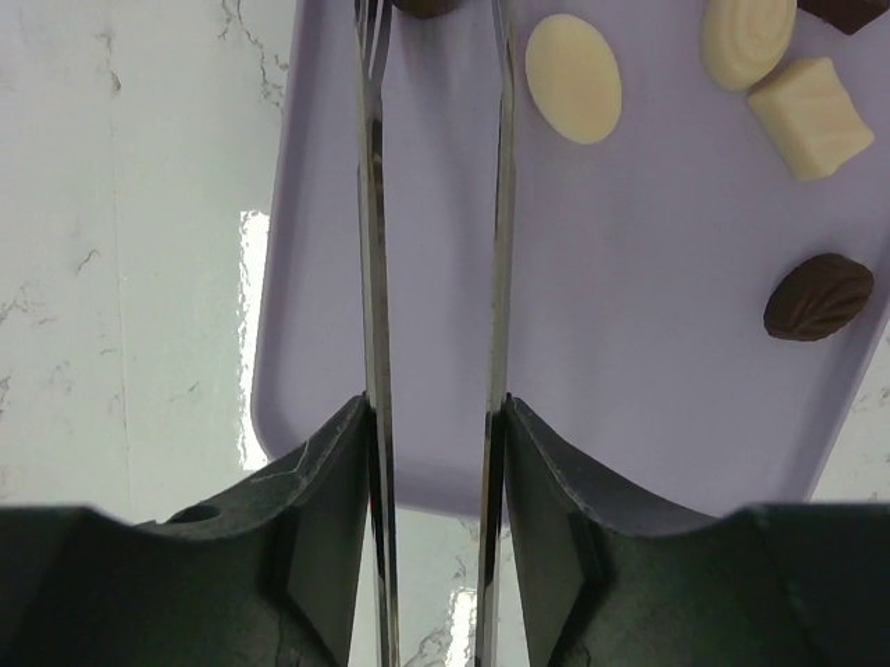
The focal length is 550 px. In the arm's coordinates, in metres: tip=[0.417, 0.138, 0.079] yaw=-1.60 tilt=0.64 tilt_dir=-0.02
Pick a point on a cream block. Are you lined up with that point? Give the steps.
Cream block: pixel (810, 117)
Where the gripper would land if lowered vertically: (438, 352)
Gap right in the picture ≈ 0.122 m
Gap up in the picture ≈ 0.083 m
Picture right, in the arm's axes = (cos(yaw), sin(yaw)) = (cos(-1.60), sin(-1.60)) = (-0.029, -1.000)
Picture up, in the arm's axes = (-sin(yaw), cos(yaw)) = (1.000, -0.029)
Move = gap right * picture right + gap up * picture up = 0.122 * (-0.029, -1.000) + 0.083 * (1.000, -0.029) = (0.079, -0.124) m
Target = tip + move = (0.417, 0.138) + (0.079, -0.124) = (0.496, 0.014) m
Distance to move = sqrt(0.079^2 + (-0.124)^2) = 0.147 m
Lined up (within 0.02 m)? 0.147 >= 0.02, so no
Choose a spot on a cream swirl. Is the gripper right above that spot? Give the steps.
Cream swirl: pixel (750, 39)
Where the gripper would land if lowered vertically: (438, 352)
Gap right in the picture ≈ 0.101 m
Gap up in the picture ≈ 0.106 m
Picture right, in the arm's axes = (cos(yaw), sin(yaw)) = (cos(-1.60), sin(-1.60)) = (-0.029, -1.000)
Picture up, in the arm's axes = (-sin(yaw), cos(yaw)) = (1.000, -0.029)
Move = gap right * picture right + gap up * picture up = 0.101 * (-0.029, -1.000) + 0.106 * (1.000, -0.029) = (0.103, -0.104) m
Target = tip + move = (0.417, 0.138) + (0.103, -0.104) = (0.520, 0.034) m
Distance to move = sqrt(0.103^2 + (-0.104)^2) = 0.146 m
Lined up (within 0.02 m)? 0.146 >= 0.02, so no
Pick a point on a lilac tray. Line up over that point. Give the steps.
Lilac tray: pixel (626, 349)
Where the gripper would land if lowered vertically: (438, 352)
Gap right in the picture ≈ 0.072 m
Gap up in the picture ≈ 0.001 m
Picture right, in the arm's axes = (cos(yaw), sin(yaw)) = (cos(-1.60), sin(-1.60)) = (-0.029, -1.000)
Picture up, in the arm's axes = (-sin(yaw), cos(yaw)) = (1.000, -0.029)
Move = gap right * picture right + gap up * picture up = 0.072 * (-0.029, -1.000) + 0.001 * (1.000, -0.029) = (-0.001, -0.072) m
Target = tip + move = (0.417, 0.138) + (-0.001, -0.072) = (0.416, 0.066) m
Distance to move = sqrt((-0.001)^2 + (-0.072)^2) = 0.072 m
Already lined up (within 0.02 m)? 0.072 >= 0.02, so no
